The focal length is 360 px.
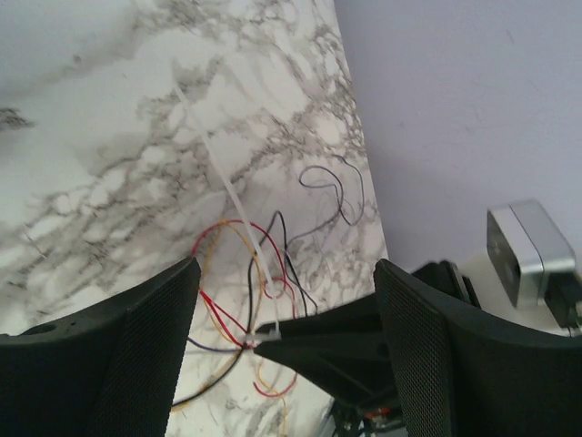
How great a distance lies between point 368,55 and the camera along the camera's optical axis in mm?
701

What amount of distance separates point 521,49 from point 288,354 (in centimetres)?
64.4

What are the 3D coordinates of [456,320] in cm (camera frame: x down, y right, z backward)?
(2.3, 3.8, -8.2)

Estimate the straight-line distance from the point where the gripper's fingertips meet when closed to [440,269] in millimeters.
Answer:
112

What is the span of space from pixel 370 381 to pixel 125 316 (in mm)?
180

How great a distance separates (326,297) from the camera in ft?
1.592

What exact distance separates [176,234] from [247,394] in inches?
6.58

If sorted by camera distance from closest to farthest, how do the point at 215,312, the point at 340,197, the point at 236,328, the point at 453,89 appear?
1. the point at 215,312
2. the point at 236,328
3. the point at 340,197
4. the point at 453,89

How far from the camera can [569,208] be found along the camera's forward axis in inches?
24.50

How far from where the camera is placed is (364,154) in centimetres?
66.8

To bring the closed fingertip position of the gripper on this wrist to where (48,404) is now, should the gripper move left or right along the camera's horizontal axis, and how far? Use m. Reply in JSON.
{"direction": "left", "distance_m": 0.035}

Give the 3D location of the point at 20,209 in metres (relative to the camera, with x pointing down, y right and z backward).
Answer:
(-0.005, -0.149, -0.194)

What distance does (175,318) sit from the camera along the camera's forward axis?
0.388 feet

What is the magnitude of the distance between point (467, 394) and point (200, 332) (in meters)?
0.254

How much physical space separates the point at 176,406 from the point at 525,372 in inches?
10.65

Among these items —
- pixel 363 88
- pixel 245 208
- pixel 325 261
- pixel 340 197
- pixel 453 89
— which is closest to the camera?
pixel 245 208

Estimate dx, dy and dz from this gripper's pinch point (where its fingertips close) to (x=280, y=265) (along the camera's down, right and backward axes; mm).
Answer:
(33, -5, -251)

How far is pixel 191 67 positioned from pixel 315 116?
0.234 meters

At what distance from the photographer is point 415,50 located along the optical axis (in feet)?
2.165

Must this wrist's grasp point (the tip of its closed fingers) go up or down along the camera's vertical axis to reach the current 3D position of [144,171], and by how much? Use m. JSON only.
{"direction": "up", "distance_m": 0.054}

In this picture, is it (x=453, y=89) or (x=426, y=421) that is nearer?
(x=426, y=421)

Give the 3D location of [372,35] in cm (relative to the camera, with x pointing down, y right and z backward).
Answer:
(-35.7, 15.9, -68.7)

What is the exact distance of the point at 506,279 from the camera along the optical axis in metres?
0.188

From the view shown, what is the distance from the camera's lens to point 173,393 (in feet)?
0.388

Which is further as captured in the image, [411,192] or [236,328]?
[411,192]

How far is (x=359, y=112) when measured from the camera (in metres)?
0.743

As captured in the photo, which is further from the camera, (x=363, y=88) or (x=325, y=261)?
(x=363, y=88)
